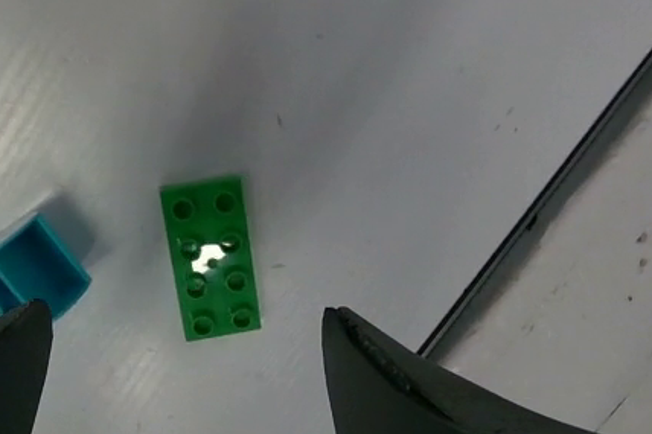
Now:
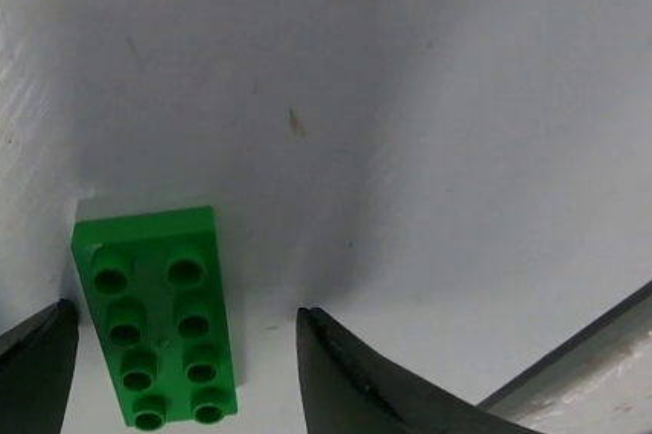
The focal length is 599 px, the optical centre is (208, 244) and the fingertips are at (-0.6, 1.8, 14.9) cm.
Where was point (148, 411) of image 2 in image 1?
[202, 318]
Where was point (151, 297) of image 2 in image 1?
[204, 221]
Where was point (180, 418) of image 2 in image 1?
[223, 324]
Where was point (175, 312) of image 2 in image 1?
[219, 235]
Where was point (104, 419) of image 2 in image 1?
[169, 337]
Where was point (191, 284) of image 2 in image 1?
[229, 213]
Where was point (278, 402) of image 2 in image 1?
[288, 332]
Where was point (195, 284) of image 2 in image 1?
[231, 213]
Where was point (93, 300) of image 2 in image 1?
[168, 221]
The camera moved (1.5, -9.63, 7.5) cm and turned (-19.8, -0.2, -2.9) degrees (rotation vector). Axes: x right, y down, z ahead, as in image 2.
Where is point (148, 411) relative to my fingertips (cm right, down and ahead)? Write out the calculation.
Match in image 1: (202, 318)
Lens distortion: small
With the camera's turn undone = (202, 318) rotated by (19.8, 0.2, 2.9) degrees = (206, 108)
Parallax in y = 108 - 411 = -303 px
Pixels from centre = 108 - 244 = -136 px
Depth = (focal length · move down - pixels from centre · move ahead) / parallax = (599 · (-9.63) - (-136) · 7.5) / (-303) = (-5768.37 - (-1020)) / (-303) = -4748.37 / (-303) = 15.7 cm
Right of the camera = (x - centre x) · depth / focal length = (148 - 208) · 15.7 / 599 = -1.6 cm
Down from the camera = (y - centre y) · depth / focal length = (411 - 244) · 15.7 / 599 = 4.4 cm
Offset = (right, down, depth) - fingertips = (-1.6, 4.4, 15.7) - (-0.6, 1.8, 14.9) = (-1.0, 2.6, 0.8) cm
Would closing now pinch that exact spot? no
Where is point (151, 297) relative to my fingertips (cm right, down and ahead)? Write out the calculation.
Match in image 1: (204, 221)
Lens distortion: small
With the camera's turn undone = (204, 221) rotated by (19.8, 0.2, 2.9) degrees = (213, 2)
Parallax in y = 2 - 297 = -295 px
Pixels from centre = 2 - 244 = -242 px
Depth = (focal length · move down - pixels from centre · move ahead) / parallax = (599 · (-9.63) - (-242) · 7.5) / (-295) = (-5768.37 - (-1815)) / (-295) = -3953.37 / (-295) = 13.4 cm
Right of the camera = (x - centre x) · depth / focal length = (151 - 208) · 13.4 / 599 = -1.3 cm
Down from the camera = (y - centre y) · depth / focal length = (297 - 244) · 13.4 / 599 = 1.2 cm
Offset = (right, down, depth) - fingertips = (-1.3, 1.2, 13.4) - (-0.6, 1.8, 14.9) = (-0.7, -0.6, -1.5) cm
Would closing now pinch that exact spot? maybe
